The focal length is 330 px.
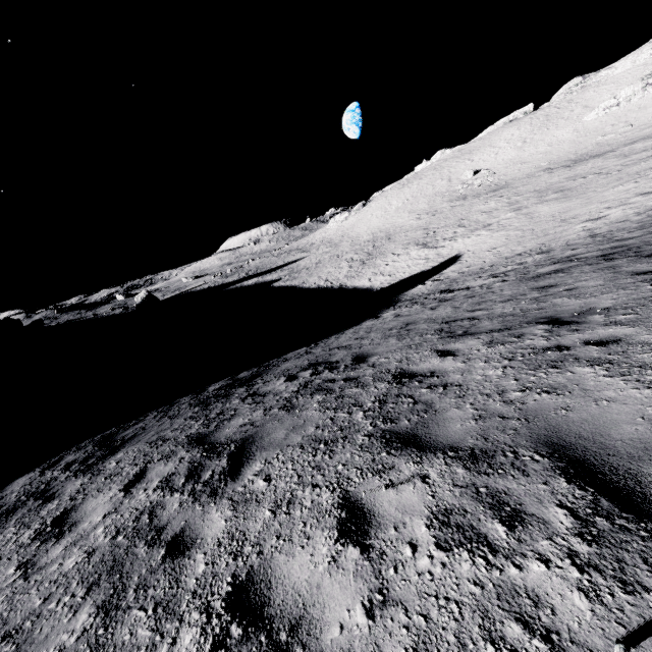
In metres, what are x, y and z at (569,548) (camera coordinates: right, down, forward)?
(1.54, 1.41, 2.06)

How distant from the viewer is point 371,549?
257 centimetres

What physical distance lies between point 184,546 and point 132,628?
0.75 meters

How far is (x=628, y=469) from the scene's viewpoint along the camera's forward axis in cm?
240

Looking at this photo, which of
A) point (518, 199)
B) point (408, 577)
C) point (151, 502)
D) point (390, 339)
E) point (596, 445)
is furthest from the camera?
point (518, 199)

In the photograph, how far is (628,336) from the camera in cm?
434

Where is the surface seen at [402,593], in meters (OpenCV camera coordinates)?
(0.51, 1.79, 2.18)

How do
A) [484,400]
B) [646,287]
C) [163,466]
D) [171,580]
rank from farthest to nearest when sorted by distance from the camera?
1. [646,287]
2. [163,466]
3. [484,400]
4. [171,580]

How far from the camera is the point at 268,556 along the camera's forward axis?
2885 mm

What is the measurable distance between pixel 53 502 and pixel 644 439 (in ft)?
26.4

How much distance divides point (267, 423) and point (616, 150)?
5309 centimetres

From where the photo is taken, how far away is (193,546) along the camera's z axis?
3.37 metres

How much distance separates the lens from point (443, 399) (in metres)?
4.49

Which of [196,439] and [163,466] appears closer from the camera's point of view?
[163,466]

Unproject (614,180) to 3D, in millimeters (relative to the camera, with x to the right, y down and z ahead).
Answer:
(23948, -12037, 27031)

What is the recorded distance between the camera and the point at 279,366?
11.5 m

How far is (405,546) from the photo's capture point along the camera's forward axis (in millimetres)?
2486

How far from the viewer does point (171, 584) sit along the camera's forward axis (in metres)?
3.00

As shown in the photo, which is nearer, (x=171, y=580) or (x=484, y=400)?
(x=171, y=580)

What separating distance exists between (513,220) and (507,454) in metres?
35.3

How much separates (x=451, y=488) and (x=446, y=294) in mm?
15411

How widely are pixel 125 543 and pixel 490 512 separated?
3928 millimetres

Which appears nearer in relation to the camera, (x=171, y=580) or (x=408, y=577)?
(x=408, y=577)
